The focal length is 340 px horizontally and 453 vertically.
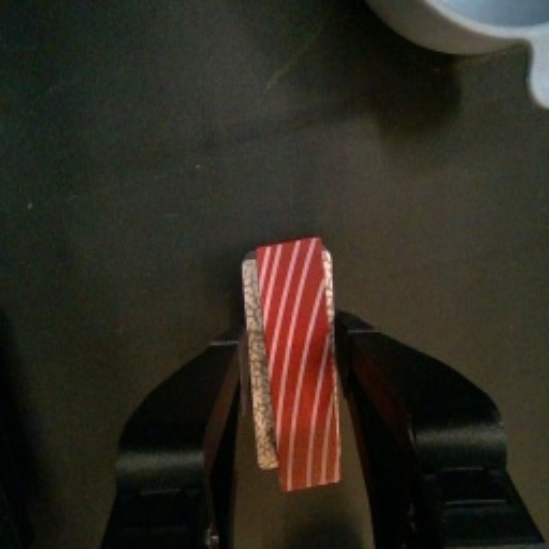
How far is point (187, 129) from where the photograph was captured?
140 millimetres

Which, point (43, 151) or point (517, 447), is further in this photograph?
point (517, 447)

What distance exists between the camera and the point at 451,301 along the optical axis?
6.29 inches

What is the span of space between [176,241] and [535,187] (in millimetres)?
164

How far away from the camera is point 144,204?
145 millimetres

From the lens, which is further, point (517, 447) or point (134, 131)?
point (517, 447)

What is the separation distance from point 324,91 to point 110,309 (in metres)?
0.119

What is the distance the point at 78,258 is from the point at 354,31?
0.456ft

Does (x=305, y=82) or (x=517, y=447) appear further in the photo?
(x=517, y=447)

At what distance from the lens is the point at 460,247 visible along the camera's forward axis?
15.6 cm

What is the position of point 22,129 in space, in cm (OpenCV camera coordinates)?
(-10.4, -4.6, 13.7)

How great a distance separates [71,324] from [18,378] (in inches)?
1.30

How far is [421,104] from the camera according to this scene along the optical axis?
14.4cm

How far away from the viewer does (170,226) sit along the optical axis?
0.147m

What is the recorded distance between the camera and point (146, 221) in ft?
0.478

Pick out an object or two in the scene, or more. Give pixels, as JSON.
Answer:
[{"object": "salmon sushi", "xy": [297, 361]}]

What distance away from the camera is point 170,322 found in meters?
0.154

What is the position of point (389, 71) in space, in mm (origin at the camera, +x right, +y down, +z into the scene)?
(48, -65, 141)
